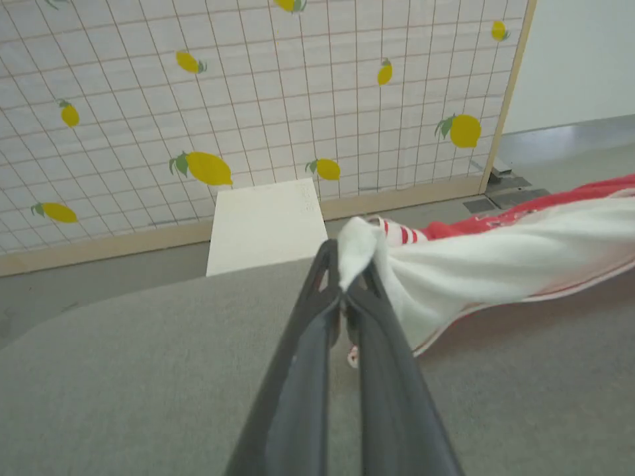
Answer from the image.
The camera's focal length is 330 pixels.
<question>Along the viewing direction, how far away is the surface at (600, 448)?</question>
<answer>~144 mm</answer>
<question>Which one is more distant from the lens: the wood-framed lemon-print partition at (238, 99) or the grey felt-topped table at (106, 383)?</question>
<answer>the wood-framed lemon-print partition</answer>
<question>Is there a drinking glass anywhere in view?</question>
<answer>No, there is no drinking glass in view.</answer>
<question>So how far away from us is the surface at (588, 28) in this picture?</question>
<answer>~776 mm</answer>
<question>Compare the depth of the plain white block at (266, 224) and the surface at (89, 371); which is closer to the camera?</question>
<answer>the surface at (89, 371)</answer>
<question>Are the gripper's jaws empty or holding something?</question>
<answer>Holding some fabric</answer>
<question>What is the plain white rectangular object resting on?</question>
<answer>It is resting on the grey surface.</answer>
